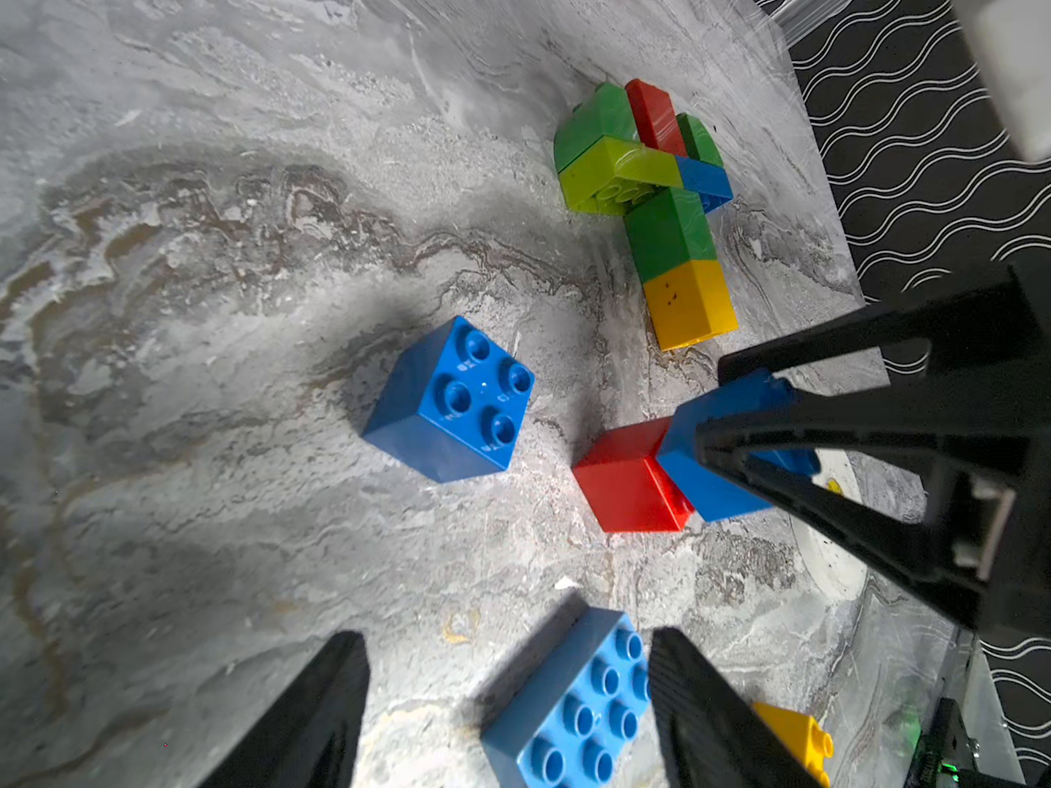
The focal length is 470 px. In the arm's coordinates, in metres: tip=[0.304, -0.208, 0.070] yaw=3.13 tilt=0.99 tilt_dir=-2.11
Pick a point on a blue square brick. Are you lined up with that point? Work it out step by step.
Blue square brick: pixel (447, 418)
Going straight down, the gripper lands at: (391, 631)
Offset right in the image ≈ -0.008 m, ignoring height (the point only appears right of the landing spot because of the viewpoint)
Offset up in the image ≈ 0.052 m
Image right, in the arm's axes = (cos(yaw), sin(yaw)) = (cos(3.13), sin(3.13)) = (-1.000, 0.012)
Image up, in the arm's axes = (-sin(yaw), cos(yaw)) = (-0.012, -1.000)
Move = offset right * image right + offset up * image up = -0.008 * (-1.000, 0.012) + 0.052 * (-0.012, -1.000) = (0.007, -0.052) m
New position = tip + move = (0.304, -0.208) + (0.007, -0.052) = (0.311, -0.260) m
Distance to move = sqrt(0.007^2 + (-0.052)^2) = 0.052 m
Lined up (within 0.02 m)? 0.052 >= 0.02, so no
